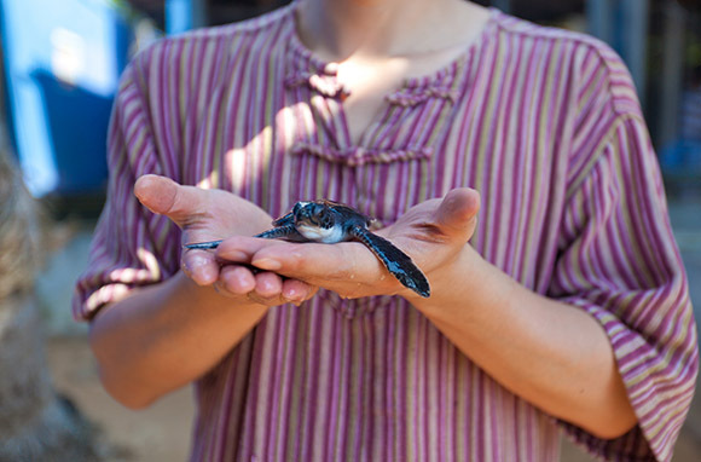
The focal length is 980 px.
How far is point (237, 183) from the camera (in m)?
0.682
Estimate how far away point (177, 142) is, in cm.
70.6
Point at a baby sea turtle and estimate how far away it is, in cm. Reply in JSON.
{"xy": [340, 231], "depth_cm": 61.3}
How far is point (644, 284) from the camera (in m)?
0.654
